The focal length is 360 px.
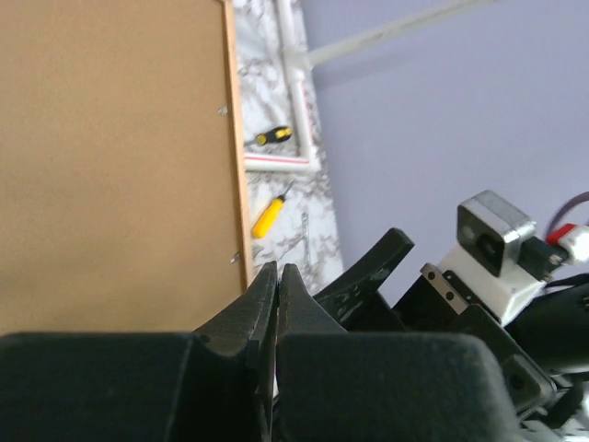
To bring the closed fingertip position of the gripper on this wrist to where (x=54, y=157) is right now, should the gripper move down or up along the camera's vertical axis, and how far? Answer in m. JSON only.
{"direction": "up", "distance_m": 0.067}

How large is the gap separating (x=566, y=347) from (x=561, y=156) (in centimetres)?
51.1

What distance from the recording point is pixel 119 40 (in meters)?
0.296

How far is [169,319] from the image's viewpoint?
33.9 cm

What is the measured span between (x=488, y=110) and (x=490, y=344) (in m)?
0.587

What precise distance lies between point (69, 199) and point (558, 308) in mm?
355

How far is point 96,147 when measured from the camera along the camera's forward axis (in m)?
0.277

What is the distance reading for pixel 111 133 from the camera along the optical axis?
0.289 meters

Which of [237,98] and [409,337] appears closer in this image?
[409,337]

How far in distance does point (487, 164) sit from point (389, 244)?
51.7 cm

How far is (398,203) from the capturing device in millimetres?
754

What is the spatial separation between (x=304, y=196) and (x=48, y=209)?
1.517 feet

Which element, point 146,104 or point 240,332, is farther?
point 146,104

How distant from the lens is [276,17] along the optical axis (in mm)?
662

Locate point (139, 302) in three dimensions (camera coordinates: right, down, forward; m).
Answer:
(-0.136, 0.066, 0.309)

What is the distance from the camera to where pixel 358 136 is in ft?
2.549

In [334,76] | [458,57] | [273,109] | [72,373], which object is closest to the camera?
[72,373]

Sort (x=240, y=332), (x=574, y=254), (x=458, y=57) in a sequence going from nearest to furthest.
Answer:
(x=240, y=332), (x=574, y=254), (x=458, y=57)

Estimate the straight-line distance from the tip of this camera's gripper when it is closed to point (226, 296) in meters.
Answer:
0.284

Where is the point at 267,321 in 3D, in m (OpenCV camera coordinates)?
(-0.008, 0.025, 0.095)

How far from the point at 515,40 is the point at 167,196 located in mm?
661

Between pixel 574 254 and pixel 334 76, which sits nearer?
pixel 574 254

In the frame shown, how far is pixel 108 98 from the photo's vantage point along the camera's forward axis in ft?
0.941

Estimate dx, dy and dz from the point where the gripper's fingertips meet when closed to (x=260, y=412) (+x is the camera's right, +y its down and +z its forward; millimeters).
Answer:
(-2, 24, -66)

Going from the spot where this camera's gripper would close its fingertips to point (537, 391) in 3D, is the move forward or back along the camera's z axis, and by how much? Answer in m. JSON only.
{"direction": "forward", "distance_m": 0.036}

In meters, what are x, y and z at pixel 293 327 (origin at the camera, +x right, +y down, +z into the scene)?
(-0.001, 0.023, 0.083)

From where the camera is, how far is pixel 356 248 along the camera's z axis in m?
0.801
